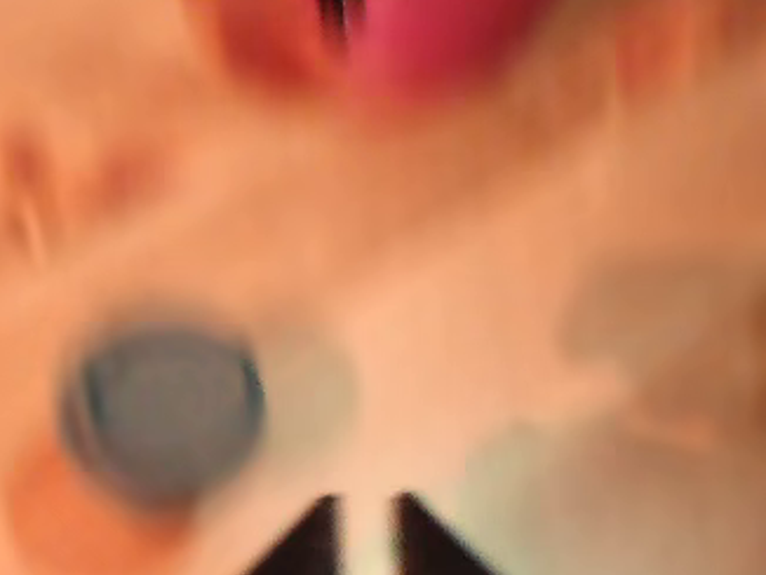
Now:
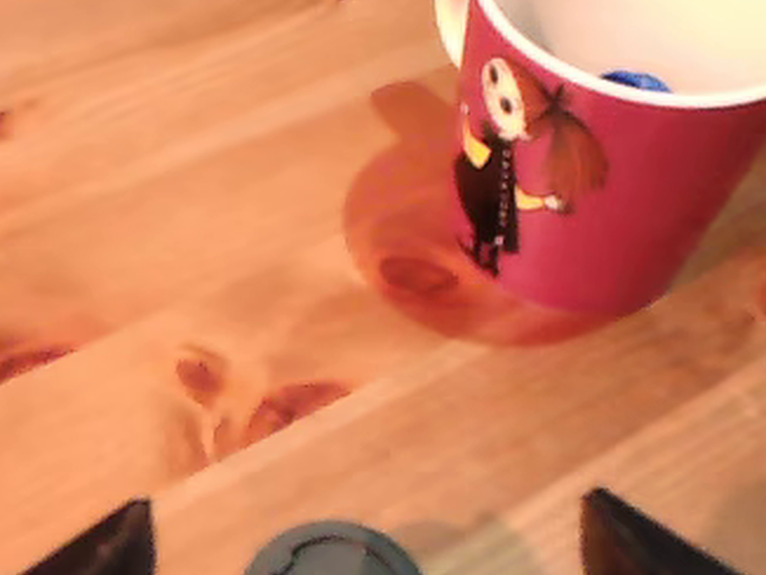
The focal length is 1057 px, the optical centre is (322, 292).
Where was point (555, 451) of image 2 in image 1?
[401, 239]
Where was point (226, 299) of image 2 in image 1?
[48, 80]
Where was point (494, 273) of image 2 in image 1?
[342, 50]
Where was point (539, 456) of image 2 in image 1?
[384, 245]
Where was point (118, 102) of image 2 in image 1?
out of view
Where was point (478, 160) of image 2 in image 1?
out of view
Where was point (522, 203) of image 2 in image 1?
out of view
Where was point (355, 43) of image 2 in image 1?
out of view
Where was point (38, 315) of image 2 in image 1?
out of view
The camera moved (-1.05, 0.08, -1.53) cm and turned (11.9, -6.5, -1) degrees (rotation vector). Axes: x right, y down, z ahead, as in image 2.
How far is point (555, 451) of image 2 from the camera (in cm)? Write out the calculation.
In image 1: (401, 239)
Lens distortion: small
Corrected for the turn = (401, 239) rotated by (-11.9, 6.5, 1) degrees = (524, 464)
Parallax in x = 524 - 555 = -31 px
Pixels from centre = 524 - 322 = 202 px
Depth = (focal length · move right - pixels from centre · move ahead) / parallax = (1057 · (-1.05) - 202 · (-1.53)) / (-31) = (-1109.85 - (-309.06)) / (-31) = -800.79 / (-31) = 25.8 cm
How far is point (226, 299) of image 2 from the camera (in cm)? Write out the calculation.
In image 1: (48, 80)
Lens distortion: small
Corrected for the turn = (48, 80) rotated by (-11.9, 6.5, 1) degrees = (179, 301)
Parallax in x = 179 - 226 = -47 px
Pixels from centre = 179 - 322 = -143 px
Depth = (focal length · move right - pixels from centre · move ahead) / parallax = (1057 · (-1.05) - (-143) · (-1.53)) / (-47) = (-1109.85 - 218.79) / (-47) = -1328.64 / (-47) = 28.3 cm
